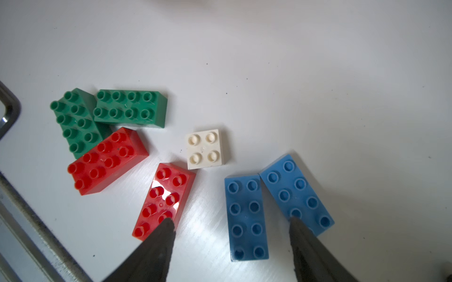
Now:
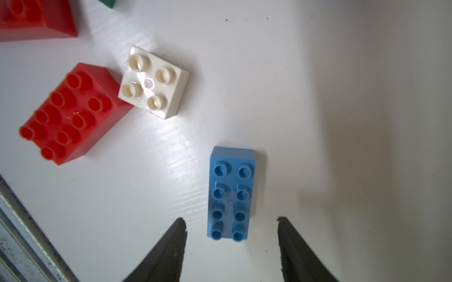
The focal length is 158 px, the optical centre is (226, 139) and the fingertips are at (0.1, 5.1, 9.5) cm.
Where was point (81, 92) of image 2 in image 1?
[166, 180]
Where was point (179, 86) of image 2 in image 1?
[220, 139]
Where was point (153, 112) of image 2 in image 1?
[213, 164]
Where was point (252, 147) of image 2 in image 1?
[284, 153]
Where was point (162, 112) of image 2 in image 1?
[218, 161]
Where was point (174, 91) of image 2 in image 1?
[220, 143]
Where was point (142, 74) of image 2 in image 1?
[198, 146]
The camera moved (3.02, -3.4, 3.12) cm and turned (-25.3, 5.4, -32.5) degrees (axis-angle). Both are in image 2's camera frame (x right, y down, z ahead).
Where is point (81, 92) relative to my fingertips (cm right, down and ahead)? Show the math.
In image 1: (166, 180)
Lens distortion: small
With the camera's turn undone = (166, 180) rotated by (25.3, -5.4, 32.5) degrees = (153, 66)
Parallax in x = 153 − 81 = 72 px
Pixels from centre = 153 − 226 = -73 px
Depth = (focal length × move right − pixels from centre × move ahead) ÷ parallax = (158 × 3.02 − (-73) × 3.12) ÷ 72 = (477.16 − (-227.76)) ÷ 72 = 704.92 ÷ 72 = 9.8 cm
Right of the camera ≈ -9.0 cm
Down from the camera ≈ -2.7 cm
From the fingertips = (right, down, depth) − fingertips = (-9.0, -2.7, 9.8) − (0.1, 5.1, 9.5) = (-9.1, -7.8, 0.3) cm
Is that point where the fingertips would close? no
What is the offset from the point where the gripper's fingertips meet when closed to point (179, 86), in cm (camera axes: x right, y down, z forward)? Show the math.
In image 1: (220, 139)
Lens distortion: small
With the camera's turn undone = (220, 139) rotated by (25.3, -5.4, 32.5) degrees = (226, 60)
Parallax in x = 226 − 179 = 47 px
Pixels from centre = 226 − 226 = 0 px
Depth = (focal length × move right − pixels from centre × move ahead) ÷ parallax = (158 × 3.02 − 0 × 3.12) ÷ 47 = (477.16 − 0) ÷ 47 = 477.16 ÷ 47 = 10.2 cm
Right of the camera ≈ -3.0 cm
Down from the camera ≈ -3.2 cm
From the fingertips = (right, down, depth) − fingertips = (-3.0, -3.2, 10.2) − (0.1, 5.1, 9.5) = (-3.1, -8.3, 0.7) cm
Is that point where the fingertips would close? no
